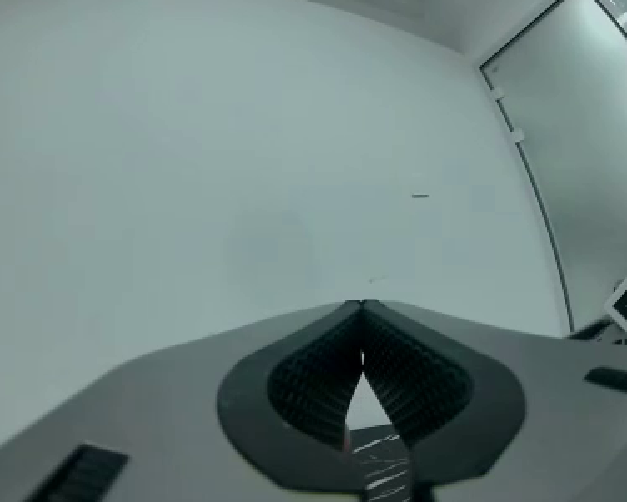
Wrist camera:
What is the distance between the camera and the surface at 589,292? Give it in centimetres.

93.6 centimetres

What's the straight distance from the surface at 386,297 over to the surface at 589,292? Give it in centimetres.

128.3 centimetres

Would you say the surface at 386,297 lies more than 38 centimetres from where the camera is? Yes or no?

yes

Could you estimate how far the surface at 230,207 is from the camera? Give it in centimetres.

70.6 centimetres

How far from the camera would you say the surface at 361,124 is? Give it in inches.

33.5 inches

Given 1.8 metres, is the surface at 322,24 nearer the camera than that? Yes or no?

yes

